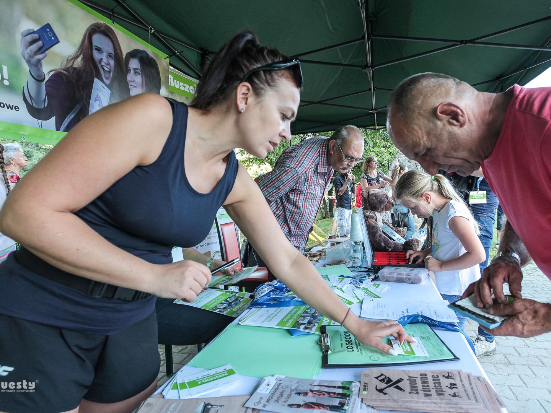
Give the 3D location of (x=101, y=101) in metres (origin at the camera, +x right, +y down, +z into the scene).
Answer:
(-1.36, -0.83, 2.64)

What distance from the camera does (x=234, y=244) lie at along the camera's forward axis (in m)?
2.79

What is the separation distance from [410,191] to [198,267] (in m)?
2.04

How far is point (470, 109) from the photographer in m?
1.06

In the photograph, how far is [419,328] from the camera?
1.25m

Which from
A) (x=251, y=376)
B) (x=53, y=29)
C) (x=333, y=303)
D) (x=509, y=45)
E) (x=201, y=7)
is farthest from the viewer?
(x=509, y=45)

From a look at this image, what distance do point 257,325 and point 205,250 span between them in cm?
151

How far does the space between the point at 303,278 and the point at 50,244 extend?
0.82m

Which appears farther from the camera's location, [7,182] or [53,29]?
[7,182]

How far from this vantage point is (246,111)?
1.02m

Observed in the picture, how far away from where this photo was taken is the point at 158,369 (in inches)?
46.0

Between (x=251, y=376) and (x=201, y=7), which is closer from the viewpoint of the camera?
(x=251, y=376)

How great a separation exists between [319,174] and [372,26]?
2.54 m

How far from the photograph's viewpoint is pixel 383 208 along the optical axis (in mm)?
4481

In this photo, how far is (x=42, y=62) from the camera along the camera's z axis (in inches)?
84.7

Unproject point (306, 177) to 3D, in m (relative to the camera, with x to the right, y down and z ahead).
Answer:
(0.25, -0.23, 2.64)

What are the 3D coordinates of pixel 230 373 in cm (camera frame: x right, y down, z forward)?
(-13, 49, 98)

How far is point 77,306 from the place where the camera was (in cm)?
87

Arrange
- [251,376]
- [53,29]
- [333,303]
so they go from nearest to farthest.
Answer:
[251,376] < [333,303] < [53,29]

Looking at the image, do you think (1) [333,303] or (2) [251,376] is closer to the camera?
(2) [251,376]

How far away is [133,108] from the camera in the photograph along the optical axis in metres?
0.84

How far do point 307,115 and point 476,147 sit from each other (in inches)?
201

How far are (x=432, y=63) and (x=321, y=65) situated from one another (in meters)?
1.54
